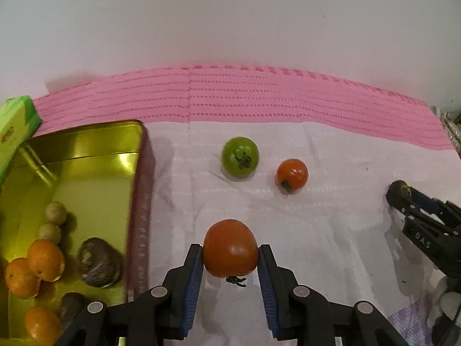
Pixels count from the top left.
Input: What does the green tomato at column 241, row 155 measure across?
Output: 3.6 cm
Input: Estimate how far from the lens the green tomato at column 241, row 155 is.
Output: 19.3 cm
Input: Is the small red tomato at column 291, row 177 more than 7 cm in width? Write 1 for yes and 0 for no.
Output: 0
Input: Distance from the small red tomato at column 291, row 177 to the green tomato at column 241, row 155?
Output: 5.2 cm
